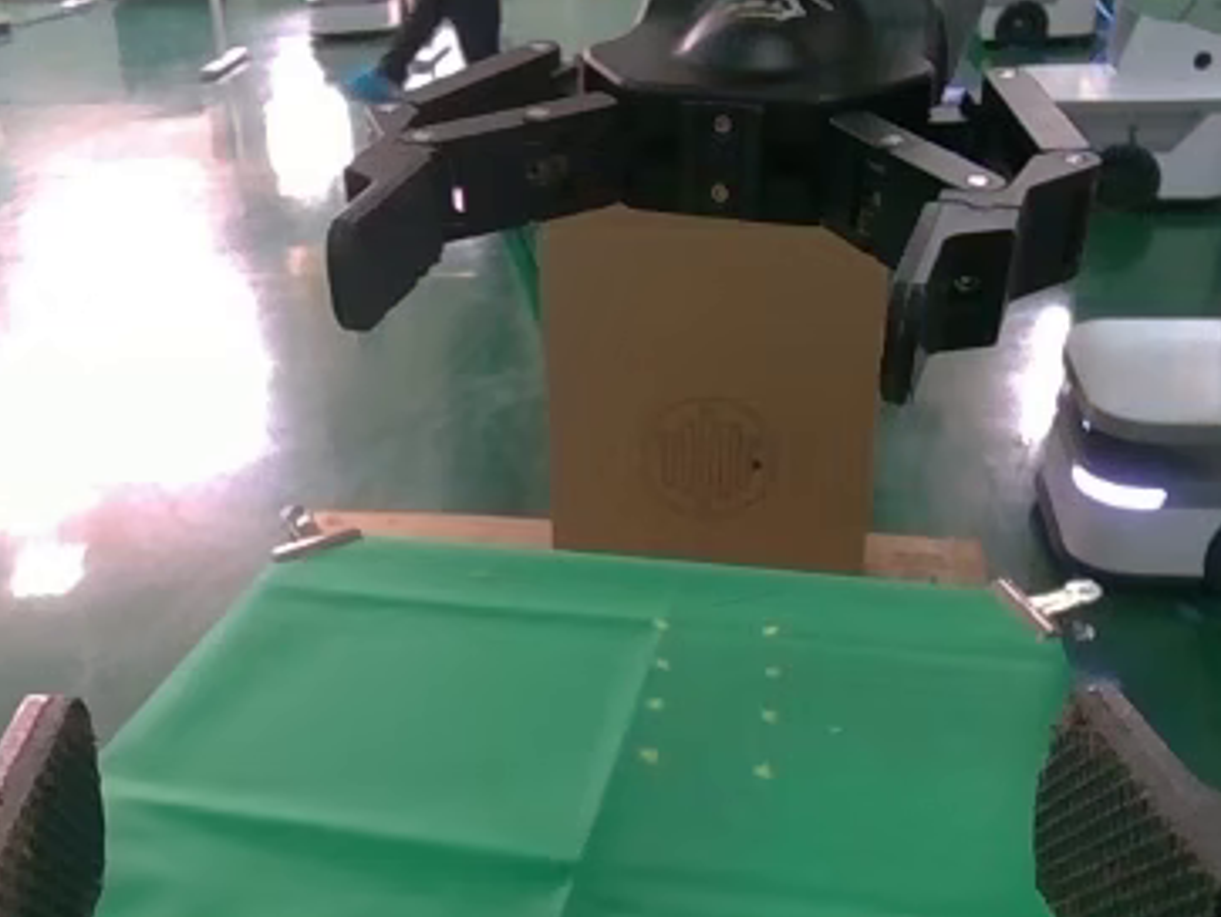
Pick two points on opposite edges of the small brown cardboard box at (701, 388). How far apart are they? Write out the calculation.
Real size ≈ 38.2 cm
Opposite edges: (548, 377), (874, 401)
Size in pixels = √((874 - 548)² + (401 - 377)²) = 327 px
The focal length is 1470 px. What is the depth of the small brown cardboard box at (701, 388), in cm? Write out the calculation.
Distance from the camera = focal length · real size / size in pixels = 1470 · 38.2 / 327 = 171.7 cm
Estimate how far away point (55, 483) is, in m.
2.777
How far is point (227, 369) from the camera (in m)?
3.208
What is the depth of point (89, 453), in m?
2.883
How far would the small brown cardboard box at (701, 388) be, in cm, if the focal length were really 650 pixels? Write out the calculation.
Distance from the camera = focal length · real size / size in pixels = 650 · 38.2 / 327 = 75.9 cm
